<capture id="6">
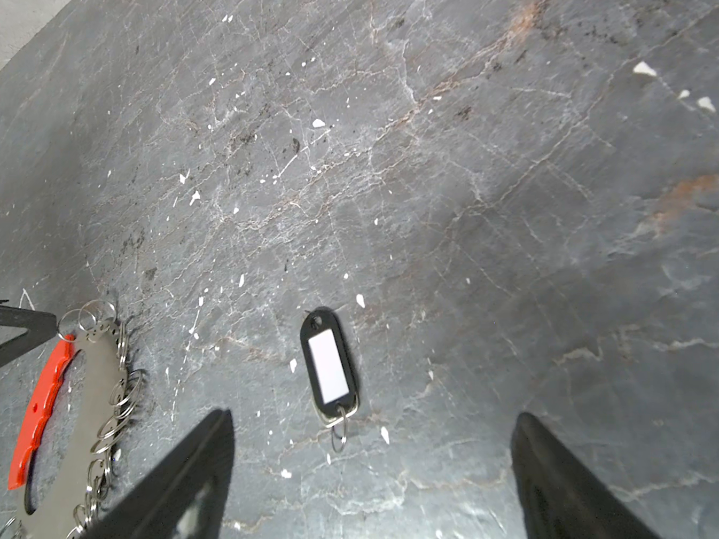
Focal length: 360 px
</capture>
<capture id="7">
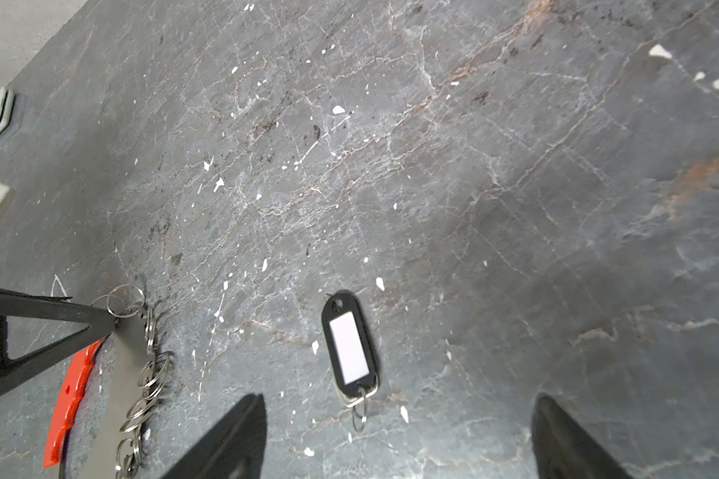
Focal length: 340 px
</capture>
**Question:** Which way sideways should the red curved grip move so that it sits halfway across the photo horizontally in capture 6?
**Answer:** right

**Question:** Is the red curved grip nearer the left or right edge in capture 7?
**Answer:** left

